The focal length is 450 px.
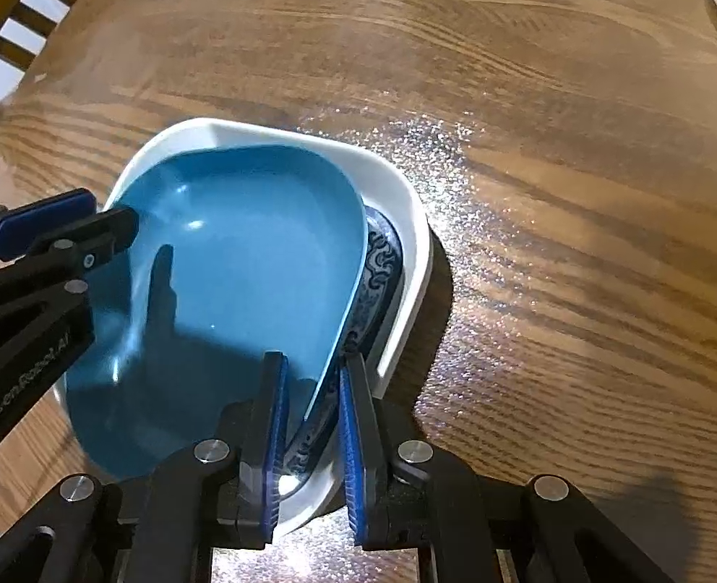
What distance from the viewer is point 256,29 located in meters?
0.224

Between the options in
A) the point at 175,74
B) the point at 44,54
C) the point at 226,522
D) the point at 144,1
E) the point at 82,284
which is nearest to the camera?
the point at 226,522

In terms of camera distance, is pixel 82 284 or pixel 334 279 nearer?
pixel 82 284

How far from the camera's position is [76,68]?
0.278 metres

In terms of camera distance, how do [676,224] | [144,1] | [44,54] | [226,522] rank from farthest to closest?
[44,54] > [144,1] > [676,224] > [226,522]

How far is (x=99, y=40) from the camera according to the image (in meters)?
0.280

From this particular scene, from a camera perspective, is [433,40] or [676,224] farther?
[433,40]

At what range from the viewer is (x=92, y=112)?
0.249 metres

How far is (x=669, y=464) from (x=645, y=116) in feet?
0.454

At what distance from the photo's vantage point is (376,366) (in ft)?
0.431

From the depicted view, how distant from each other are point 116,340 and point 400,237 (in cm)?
11.8

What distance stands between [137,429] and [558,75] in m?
0.224

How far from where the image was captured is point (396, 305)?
13.5cm

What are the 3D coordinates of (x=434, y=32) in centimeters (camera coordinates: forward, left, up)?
(19.0, -4.0, 12.6)

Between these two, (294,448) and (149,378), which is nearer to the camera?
(294,448)

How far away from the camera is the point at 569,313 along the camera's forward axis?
0.145 metres

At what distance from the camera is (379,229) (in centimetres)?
14.1

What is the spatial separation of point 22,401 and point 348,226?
0.342 feet

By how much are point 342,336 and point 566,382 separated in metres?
0.080

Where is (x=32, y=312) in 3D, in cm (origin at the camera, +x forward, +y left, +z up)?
(9.0, 8.1, -0.7)

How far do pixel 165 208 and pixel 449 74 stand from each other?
0.453 feet

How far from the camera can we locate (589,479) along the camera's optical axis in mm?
129

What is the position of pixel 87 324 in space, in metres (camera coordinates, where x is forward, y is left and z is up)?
(0.099, 0.069, -0.010)
